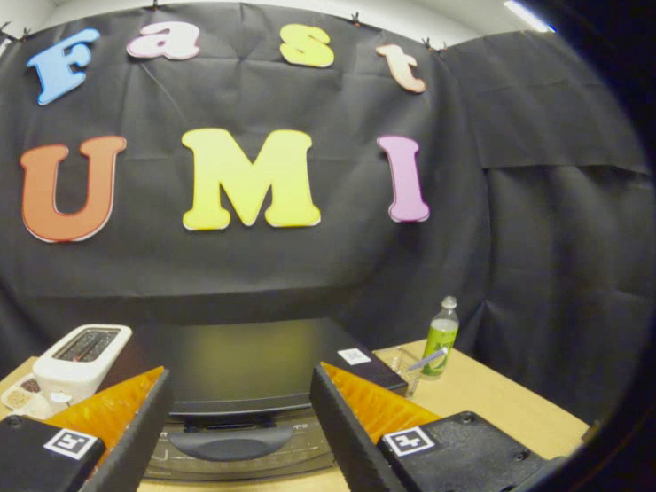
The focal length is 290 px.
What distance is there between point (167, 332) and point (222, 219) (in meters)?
0.33

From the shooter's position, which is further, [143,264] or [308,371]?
[143,264]

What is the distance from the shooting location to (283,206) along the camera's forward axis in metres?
0.65

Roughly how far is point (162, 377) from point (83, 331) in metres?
0.41

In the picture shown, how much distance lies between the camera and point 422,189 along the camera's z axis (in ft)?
2.71

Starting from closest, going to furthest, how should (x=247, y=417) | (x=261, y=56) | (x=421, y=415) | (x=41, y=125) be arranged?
(x=421, y=415) < (x=247, y=417) < (x=41, y=125) < (x=261, y=56)

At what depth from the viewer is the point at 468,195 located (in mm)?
918

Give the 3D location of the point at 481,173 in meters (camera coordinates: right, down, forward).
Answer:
(0.600, -0.310, 0.955)

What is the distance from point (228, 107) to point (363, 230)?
1.609 ft

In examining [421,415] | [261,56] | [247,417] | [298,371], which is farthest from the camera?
[261,56]

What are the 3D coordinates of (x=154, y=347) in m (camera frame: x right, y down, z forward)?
(-0.206, 0.144, 0.290)

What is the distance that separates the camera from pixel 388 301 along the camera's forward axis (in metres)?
0.76

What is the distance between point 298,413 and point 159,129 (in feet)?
2.31

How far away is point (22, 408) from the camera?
0.643 feet

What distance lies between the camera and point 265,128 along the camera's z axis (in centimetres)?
66.9

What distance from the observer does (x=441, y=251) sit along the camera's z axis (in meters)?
0.85

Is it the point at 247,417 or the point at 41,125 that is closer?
the point at 247,417

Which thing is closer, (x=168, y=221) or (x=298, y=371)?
(x=298, y=371)

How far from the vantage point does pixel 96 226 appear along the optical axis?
47.3cm

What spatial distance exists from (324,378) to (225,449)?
118 mm

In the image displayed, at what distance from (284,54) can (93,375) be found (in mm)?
1013

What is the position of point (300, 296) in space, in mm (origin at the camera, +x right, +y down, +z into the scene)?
(-59, 131, 650)

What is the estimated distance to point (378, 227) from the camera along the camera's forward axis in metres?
0.74
